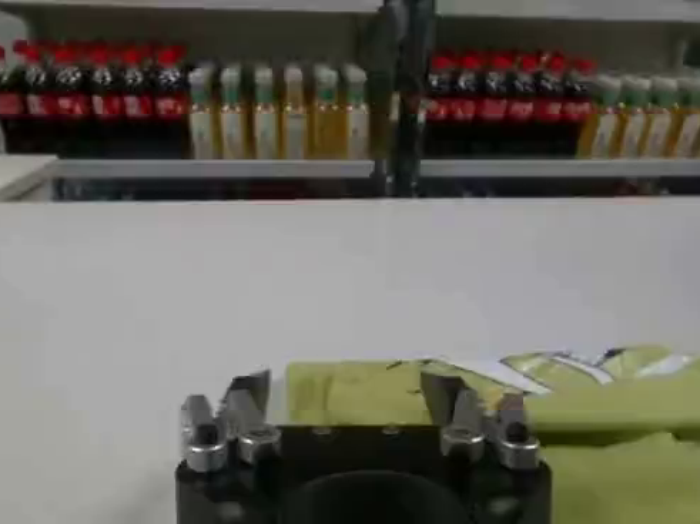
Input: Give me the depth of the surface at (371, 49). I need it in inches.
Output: 45.2
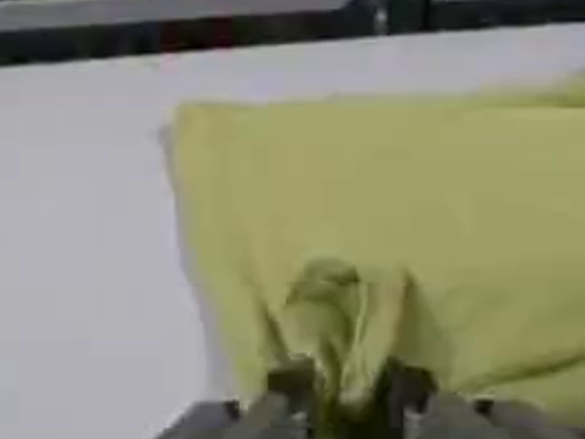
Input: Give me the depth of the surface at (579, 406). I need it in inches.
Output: 8.9
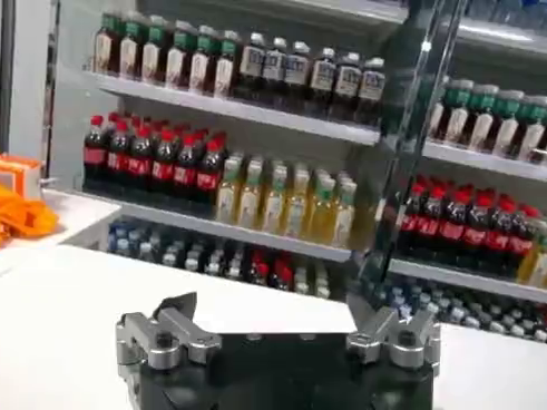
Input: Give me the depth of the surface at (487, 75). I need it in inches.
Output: 52.2
